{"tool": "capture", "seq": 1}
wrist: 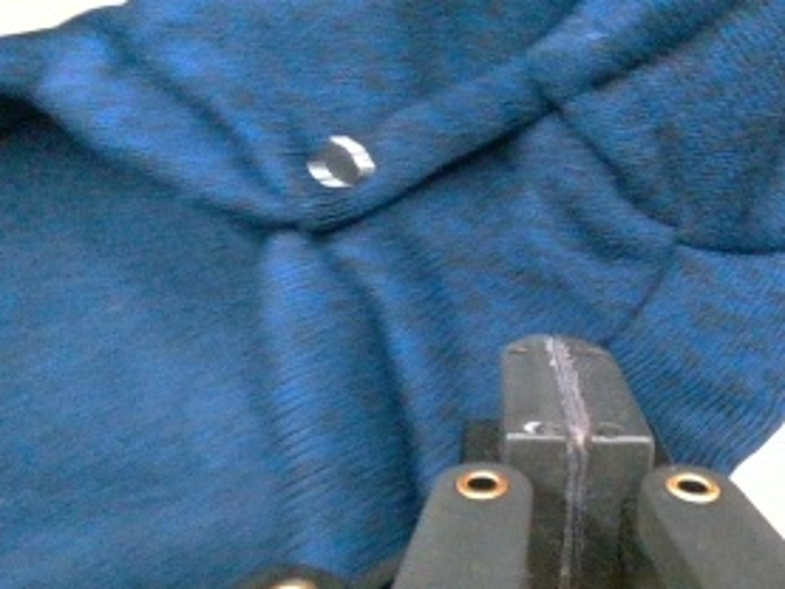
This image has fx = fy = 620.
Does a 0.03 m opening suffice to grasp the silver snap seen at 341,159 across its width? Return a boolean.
true
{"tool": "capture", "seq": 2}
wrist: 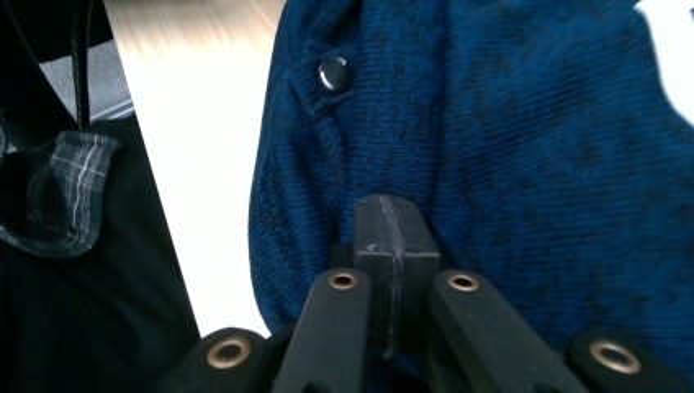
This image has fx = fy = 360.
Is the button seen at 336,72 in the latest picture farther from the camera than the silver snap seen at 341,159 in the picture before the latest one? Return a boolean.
false
